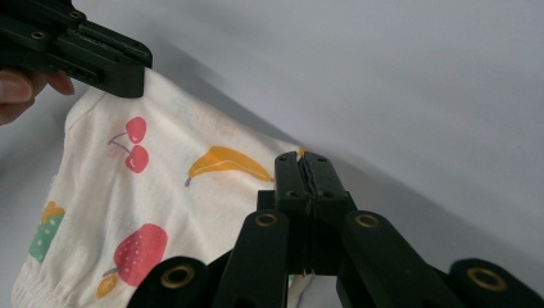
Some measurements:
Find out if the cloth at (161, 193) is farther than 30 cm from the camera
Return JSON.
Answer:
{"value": false}
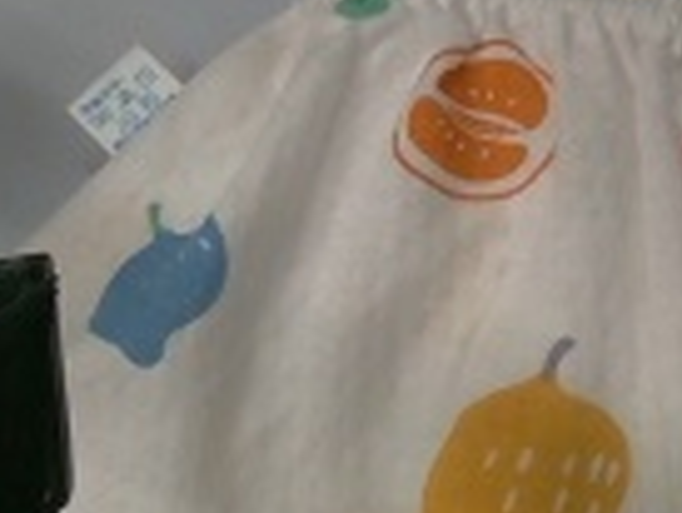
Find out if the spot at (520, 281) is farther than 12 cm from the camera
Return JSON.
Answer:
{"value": true}
